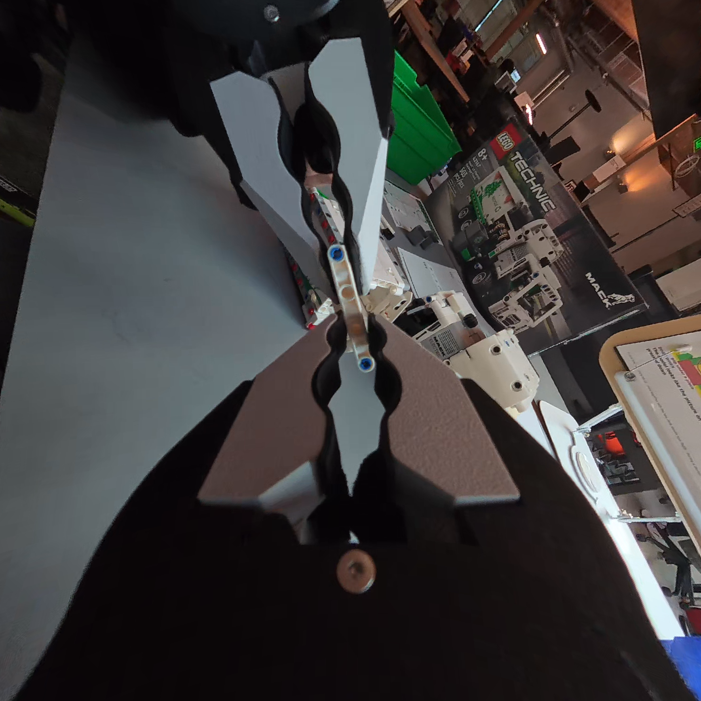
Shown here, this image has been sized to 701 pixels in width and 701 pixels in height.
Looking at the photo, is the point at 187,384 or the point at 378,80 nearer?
the point at 378,80

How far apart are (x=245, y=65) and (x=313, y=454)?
15.7 cm

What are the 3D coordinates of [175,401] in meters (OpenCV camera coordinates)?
(-0.095, 0.028, 0.176)

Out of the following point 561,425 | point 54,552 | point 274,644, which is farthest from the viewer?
point 561,425

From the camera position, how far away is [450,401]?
86 millimetres

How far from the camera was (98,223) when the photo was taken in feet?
0.638

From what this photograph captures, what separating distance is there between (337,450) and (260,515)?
163mm

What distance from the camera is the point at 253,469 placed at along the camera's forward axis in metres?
0.070

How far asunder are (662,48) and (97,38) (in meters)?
6.809

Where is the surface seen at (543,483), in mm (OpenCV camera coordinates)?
(40, 28, 65)

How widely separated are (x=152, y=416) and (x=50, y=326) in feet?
0.203

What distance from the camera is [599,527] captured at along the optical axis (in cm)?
5.7

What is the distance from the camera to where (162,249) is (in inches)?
8.39

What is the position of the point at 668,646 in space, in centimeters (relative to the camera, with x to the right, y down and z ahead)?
(31.7, 29.5, 30.6)

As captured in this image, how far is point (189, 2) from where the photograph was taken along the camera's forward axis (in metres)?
0.128

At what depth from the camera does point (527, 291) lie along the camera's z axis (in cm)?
48.3

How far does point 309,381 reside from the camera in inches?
3.73

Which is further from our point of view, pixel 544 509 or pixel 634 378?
pixel 634 378

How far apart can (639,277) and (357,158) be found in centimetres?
140.1

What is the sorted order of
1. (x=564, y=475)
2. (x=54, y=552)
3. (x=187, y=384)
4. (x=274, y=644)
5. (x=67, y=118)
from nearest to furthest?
(x=274, y=644) → (x=564, y=475) → (x=54, y=552) → (x=187, y=384) → (x=67, y=118)

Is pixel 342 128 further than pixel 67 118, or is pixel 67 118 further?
pixel 67 118

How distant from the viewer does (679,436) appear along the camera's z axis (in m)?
0.373

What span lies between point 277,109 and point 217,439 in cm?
13.2
